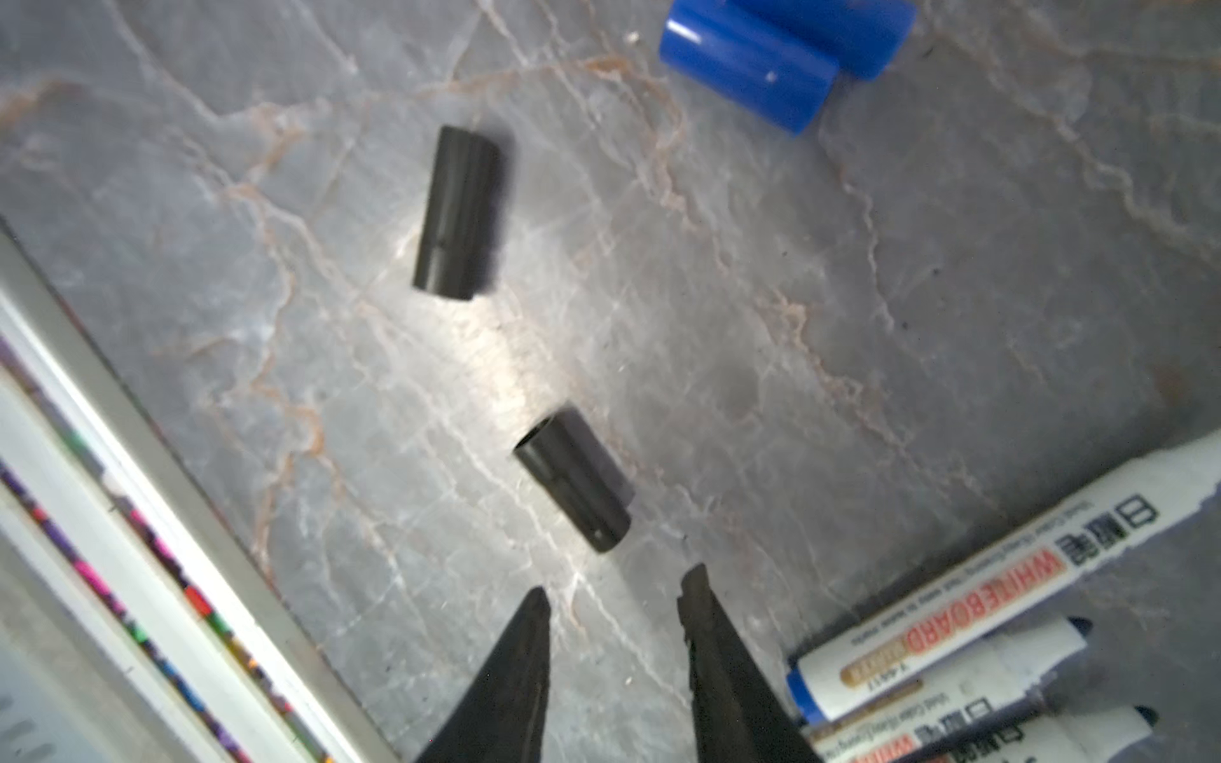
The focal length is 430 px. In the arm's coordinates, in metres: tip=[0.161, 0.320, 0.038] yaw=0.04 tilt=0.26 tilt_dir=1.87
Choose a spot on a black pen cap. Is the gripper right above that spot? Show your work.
Black pen cap: at (573, 478)
Going straight down, the gripper lands at: (618, 554)
Gap right in the image ≈ -0.011 m
Gap up in the image ≈ 0.021 m
Image right, in the arm's axes = (cos(yaw), sin(yaw)) = (cos(0.04), sin(0.04)) = (0.999, 0.040)
Image up, in the arm's axes = (-sin(yaw), cos(yaw)) = (-0.040, 0.999)
Move = gap right × image right + gap up × image up = -0.011 × (0.999, 0.040) + 0.021 × (-0.040, 0.999) = (-0.012, 0.021) m
Target = tip + move = (0.161, 0.320) + (-0.012, 0.021) = (0.149, 0.341) m
Length of the move = √((-0.012)² + 0.021²) = 0.024 m
Lined up (within 0.02 m)? 0.024 ≥ 0.02, so no
